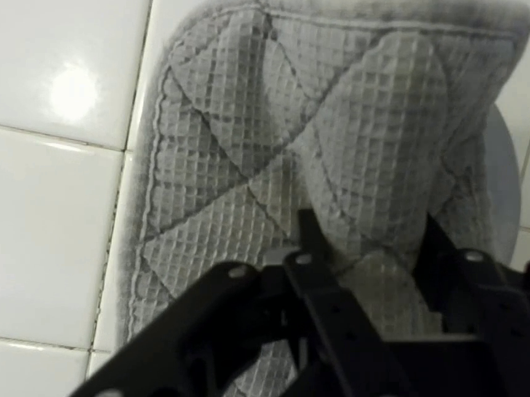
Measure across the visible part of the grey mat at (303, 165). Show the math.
Physical span ≈ 12.2 cm
Edges: (134, 165), (487, 167)
Span in the image = sqrt((487 - 134)^2 + (167 - 165)^2) = 353 px
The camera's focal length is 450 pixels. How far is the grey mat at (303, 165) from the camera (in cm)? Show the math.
Distance from the camera = focal length * physical span / span in the image = 450 * 12.2 / 353 = 15.6 cm
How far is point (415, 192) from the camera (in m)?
0.13
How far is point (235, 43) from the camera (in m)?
0.14
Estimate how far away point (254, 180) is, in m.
0.16
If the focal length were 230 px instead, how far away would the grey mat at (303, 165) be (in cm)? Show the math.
Distance from the camera = focal length * physical span / span in the image = 230 * 12.2 / 353 = 7.9 cm
